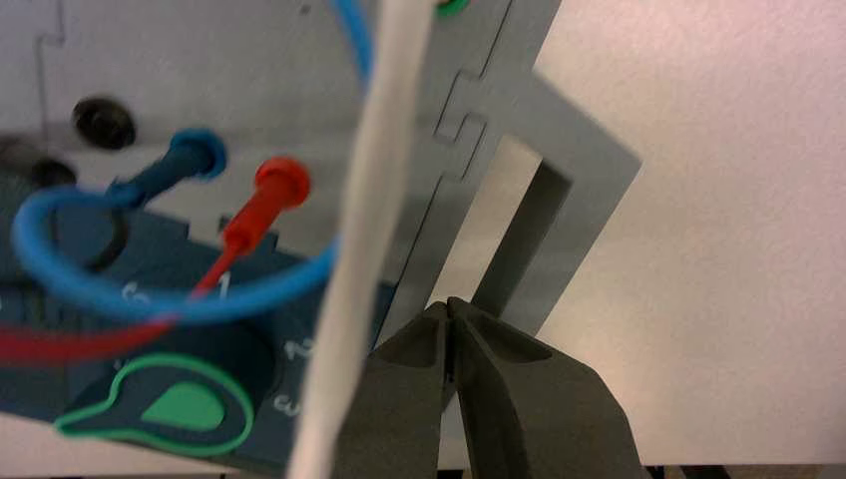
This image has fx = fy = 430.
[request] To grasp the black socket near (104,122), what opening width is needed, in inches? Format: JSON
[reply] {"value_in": 0.7}
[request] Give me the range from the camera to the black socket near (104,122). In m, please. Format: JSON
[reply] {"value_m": 0.116}
